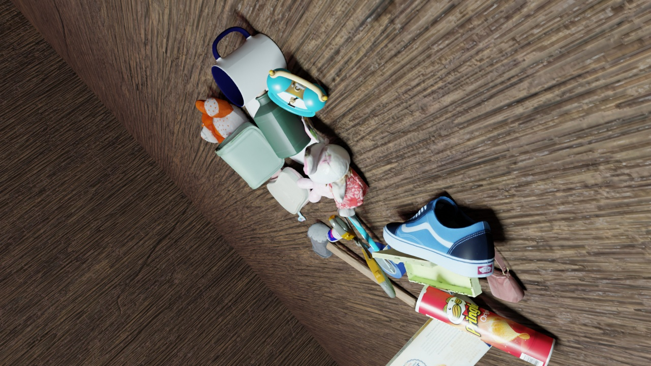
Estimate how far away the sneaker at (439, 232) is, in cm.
71.7
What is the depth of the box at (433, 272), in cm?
82.2
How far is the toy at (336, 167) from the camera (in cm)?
82.2
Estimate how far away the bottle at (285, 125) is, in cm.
84.2
